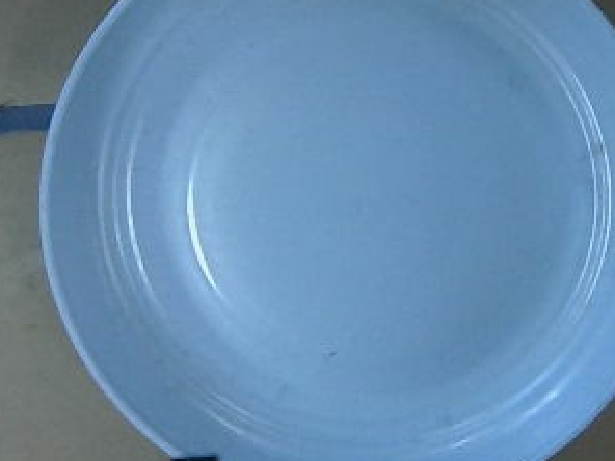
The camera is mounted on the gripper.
In camera coordinates, point (x=364, y=277) has a depth of 0.333 metres.
In this image, the depth of point (x=549, y=387) is roughly 0.327 metres.
Judging by eye, point (x=526, y=258) is 0.323 metres from the camera.
Point (x=605, y=381) has a depth from the camera of 0.316 metres.
The distance from point (x=526, y=258) to point (x=605, y=381) is 0.047 metres.
The real-world distance between point (x=549, y=387) and point (x=437, y=34) is approximately 0.125 metres.
Measured from the camera, point (x=82, y=268) is 0.332 metres away.
